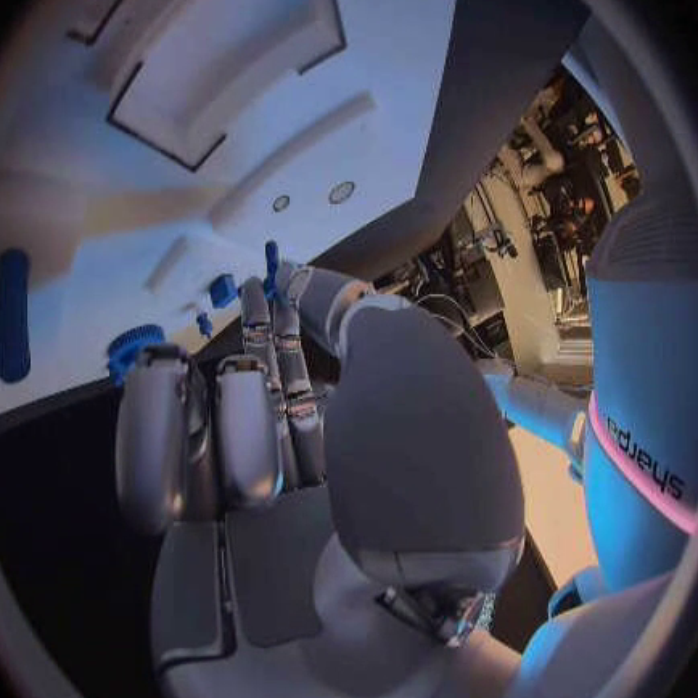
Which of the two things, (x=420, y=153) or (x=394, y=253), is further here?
(x=394, y=253)

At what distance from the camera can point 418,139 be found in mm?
138

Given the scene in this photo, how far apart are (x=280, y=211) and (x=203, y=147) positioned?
8.5 centimetres

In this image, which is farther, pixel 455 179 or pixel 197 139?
pixel 455 179

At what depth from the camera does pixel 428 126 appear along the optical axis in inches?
5.03

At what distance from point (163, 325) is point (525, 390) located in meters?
0.636

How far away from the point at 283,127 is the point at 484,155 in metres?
0.262

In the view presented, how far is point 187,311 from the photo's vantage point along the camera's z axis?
176 mm

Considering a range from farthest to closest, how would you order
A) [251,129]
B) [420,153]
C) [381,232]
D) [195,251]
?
[381,232] > [420,153] > [195,251] > [251,129]

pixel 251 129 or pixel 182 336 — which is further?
pixel 182 336

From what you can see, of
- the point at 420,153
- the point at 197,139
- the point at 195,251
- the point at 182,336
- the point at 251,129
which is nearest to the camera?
the point at 197,139

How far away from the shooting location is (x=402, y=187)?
204mm

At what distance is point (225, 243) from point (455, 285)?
0.680 meters

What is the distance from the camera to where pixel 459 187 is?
27.4cm

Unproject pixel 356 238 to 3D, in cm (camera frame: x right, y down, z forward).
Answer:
(1.1, -12.0, 28.1)

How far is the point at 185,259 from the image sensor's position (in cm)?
11.9

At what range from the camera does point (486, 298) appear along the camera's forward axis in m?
1.265

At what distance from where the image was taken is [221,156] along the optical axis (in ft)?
0.253

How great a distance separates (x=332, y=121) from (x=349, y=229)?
0.146 meters

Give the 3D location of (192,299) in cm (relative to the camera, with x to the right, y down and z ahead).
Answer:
(-14.3, -3.7, 16.5)

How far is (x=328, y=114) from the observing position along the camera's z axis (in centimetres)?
8.9

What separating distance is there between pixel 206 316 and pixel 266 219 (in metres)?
0.113

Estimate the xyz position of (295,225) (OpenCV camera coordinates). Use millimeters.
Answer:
(-44, -82, 165)
